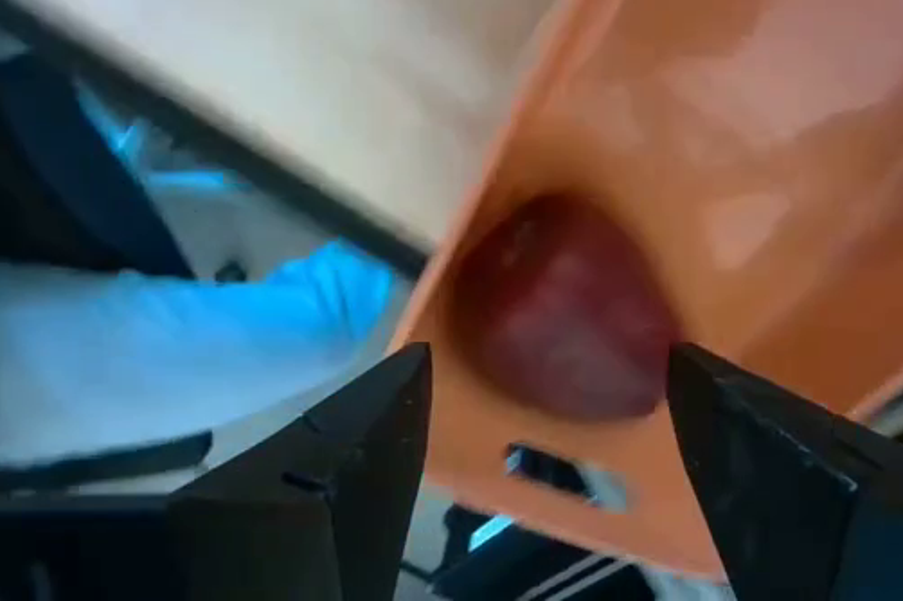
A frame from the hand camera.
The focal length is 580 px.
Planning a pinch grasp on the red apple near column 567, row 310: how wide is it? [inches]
3.0in
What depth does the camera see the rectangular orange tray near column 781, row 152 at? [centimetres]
18.3cm
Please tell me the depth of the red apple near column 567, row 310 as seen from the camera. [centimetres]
16.6cm
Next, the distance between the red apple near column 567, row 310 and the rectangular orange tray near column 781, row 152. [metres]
0.087m
